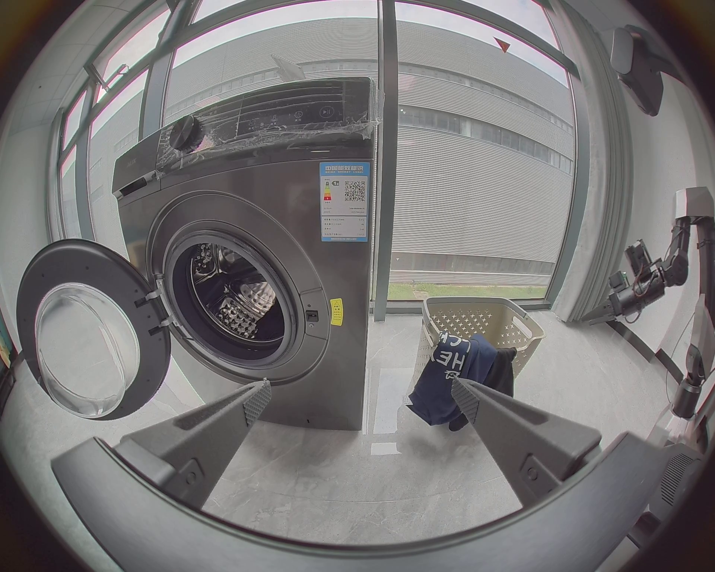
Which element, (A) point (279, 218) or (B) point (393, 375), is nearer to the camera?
(A) point (279, 218)

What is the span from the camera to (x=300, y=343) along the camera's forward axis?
14.62 inches

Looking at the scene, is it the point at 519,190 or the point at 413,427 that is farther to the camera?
the point at 519,190

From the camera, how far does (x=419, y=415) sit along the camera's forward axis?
1.584ft

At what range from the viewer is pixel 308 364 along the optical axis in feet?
1.298

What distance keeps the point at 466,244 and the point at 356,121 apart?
109.9 cm

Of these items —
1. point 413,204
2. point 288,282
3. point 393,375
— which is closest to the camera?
point 288,282

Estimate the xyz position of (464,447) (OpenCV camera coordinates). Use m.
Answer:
(0.337, 0.521, 0.461)

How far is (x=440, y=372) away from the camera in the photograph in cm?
43.1

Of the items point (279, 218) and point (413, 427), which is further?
point (413, 427)

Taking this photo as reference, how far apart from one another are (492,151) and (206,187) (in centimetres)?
131.6

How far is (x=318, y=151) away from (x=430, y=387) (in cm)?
55.0

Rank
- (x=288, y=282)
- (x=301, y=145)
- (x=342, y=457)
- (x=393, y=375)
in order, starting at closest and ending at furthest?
(x=301, y=145), (x=288, y=282), (x=342, y=457), (x=393, y=375)

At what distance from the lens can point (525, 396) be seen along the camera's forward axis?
0.590 meters

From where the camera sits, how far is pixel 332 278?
30.1 cm

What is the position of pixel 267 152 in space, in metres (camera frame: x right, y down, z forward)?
(-0.125, -0.182, 0.219)

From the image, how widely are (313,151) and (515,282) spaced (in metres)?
1.582

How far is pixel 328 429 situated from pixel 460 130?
1.478m

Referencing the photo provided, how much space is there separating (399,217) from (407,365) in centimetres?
75.4

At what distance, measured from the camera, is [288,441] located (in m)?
0.495

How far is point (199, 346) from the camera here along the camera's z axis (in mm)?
403

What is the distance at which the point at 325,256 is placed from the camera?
286mm

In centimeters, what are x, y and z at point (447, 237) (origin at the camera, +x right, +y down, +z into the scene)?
(51.7, -28.6, 106.0)
